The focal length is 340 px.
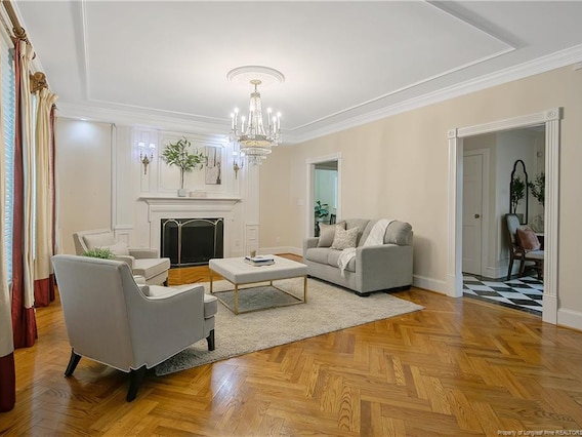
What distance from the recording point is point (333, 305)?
391 centimetres

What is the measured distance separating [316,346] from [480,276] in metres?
4.08

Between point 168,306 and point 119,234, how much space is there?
415cm

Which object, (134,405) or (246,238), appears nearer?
(134,405)

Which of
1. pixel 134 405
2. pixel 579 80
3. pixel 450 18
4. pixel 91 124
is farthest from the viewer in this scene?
pixel 91 124

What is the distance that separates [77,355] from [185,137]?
4.83 m

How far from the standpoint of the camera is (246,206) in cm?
703

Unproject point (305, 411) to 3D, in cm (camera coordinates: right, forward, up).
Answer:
(8, 192, -110)

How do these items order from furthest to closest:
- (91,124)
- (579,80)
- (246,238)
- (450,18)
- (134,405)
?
(246,238) > (91,124) > (579,80) > (450,18) > (134,405)

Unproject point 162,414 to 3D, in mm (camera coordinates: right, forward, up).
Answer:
(-718, 1853, -1093)

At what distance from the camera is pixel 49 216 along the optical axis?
12.7 ft

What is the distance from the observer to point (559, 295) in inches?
135

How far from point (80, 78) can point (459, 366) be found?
4.94m

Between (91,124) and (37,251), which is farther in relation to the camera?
(91,124)

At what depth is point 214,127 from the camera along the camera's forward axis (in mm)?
6278

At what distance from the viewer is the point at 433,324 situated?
11.1ft

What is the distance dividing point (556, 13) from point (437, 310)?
2892 mm

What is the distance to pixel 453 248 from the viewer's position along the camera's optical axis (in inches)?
173

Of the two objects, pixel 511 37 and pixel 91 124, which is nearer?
pixel 511 37

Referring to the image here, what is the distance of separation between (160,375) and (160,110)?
434 cm

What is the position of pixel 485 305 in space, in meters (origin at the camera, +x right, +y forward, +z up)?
(2.29, 4.07, -1.03)

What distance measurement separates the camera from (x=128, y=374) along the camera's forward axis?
227cm

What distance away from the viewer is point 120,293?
6.28 feet
